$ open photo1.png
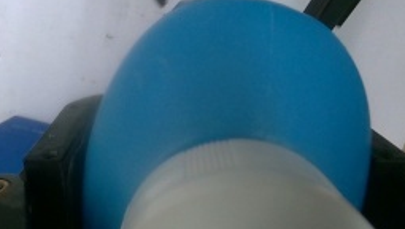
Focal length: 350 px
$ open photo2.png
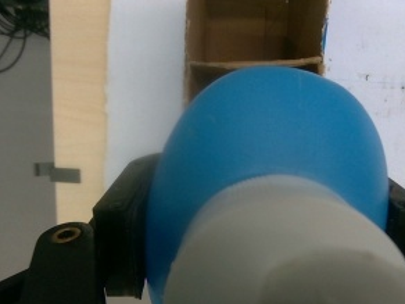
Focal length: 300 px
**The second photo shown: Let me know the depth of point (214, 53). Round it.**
~15 in

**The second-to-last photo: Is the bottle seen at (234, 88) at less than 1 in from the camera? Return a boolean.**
False

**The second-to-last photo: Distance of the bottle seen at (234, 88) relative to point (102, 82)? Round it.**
~11 in

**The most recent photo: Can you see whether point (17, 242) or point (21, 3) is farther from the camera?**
Point (17, 242)

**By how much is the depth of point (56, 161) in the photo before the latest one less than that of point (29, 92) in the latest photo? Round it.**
40 in

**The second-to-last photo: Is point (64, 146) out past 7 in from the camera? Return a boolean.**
False

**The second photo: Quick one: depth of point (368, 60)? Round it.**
~14 in

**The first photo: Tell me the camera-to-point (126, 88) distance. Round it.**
~3 in

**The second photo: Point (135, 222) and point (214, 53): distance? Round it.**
~12 in

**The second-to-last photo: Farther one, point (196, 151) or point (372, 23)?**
Point (372, 23)

